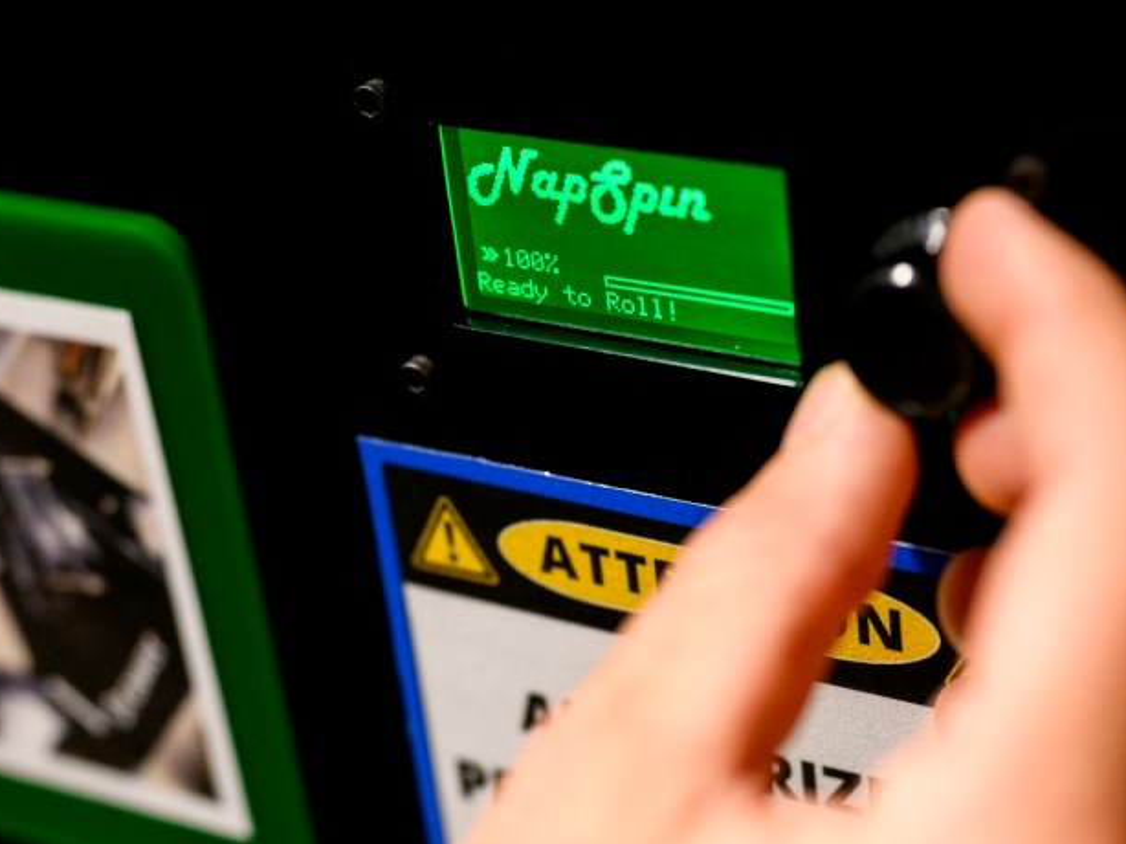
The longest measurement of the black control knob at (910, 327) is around 23 millimeters.
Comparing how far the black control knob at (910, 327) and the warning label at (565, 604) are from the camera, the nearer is the black control knob.
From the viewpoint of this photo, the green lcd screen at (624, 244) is 344 millimeters away.
